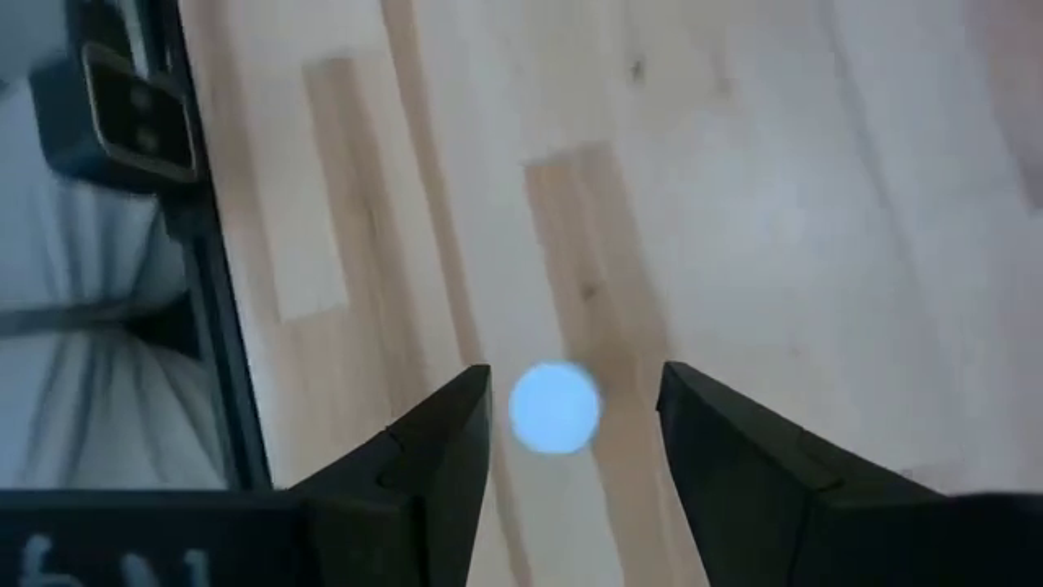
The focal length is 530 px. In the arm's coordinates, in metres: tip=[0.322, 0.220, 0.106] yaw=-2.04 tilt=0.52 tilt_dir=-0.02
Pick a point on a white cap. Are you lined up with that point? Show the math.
White cap: pixel (554, 406)
Where the gripper would land: (618, 368)
Gap right in the picture ~ -0.014 m
Gap up in the picture ~ -0.009 m
Picture right, in the arm's axes = (cos(yaw), sin(yaw)) = (cos(-2.04), sin(-2.04)) = (-0.452, -0.892)
Picture up, in the arm's axes = (-sin(yaw), cos(yaw)) = (0.892, -0.452)
Move = gap right * picture right + gap up * picture up = -0.014 * (-0.452, -0.892) + (-0.009) * (0.892, -0.452) = (-0.002, 0.017) m
New position = tip + move = (0.322, 0.220) + (-0.002, 0.017) = (0.320, 0.237) m
Distance to move = sqrt((-0.002)**2 + 0.017**2) = 0.017 m
Lined up (within 0.02 m)? 0.017 < 0.02, so yes
